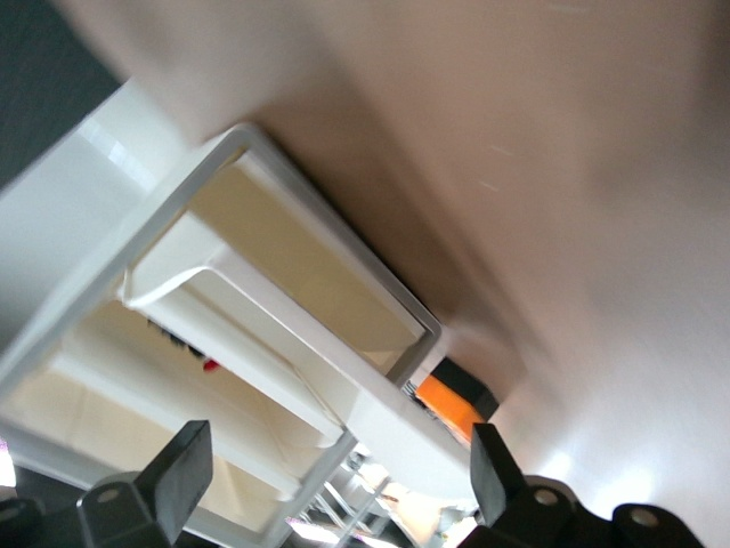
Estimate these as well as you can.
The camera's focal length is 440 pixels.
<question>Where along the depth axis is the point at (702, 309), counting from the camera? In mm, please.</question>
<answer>141 millimeters</answer>
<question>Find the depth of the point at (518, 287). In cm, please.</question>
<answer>23.3 centimeters</answer>
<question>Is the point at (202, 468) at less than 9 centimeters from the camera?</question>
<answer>no</answer>
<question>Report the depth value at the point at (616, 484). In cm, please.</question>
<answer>45.2 centimeters</answer>
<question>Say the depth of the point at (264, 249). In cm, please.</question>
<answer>37.4 centimeters</answer>
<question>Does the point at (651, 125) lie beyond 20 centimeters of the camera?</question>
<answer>no</answer>
